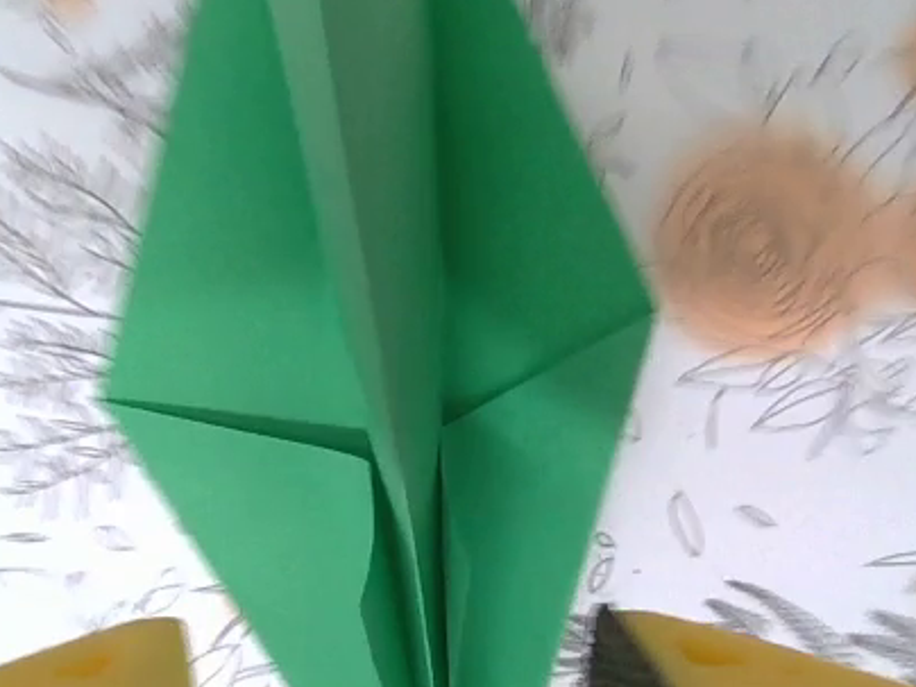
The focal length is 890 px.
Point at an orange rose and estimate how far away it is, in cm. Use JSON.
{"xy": [765, 243], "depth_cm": 17.7}
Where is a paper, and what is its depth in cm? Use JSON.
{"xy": [320, 391], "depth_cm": 16.9}
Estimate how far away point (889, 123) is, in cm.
17.6
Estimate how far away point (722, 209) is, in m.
0.177
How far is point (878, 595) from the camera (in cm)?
17.4
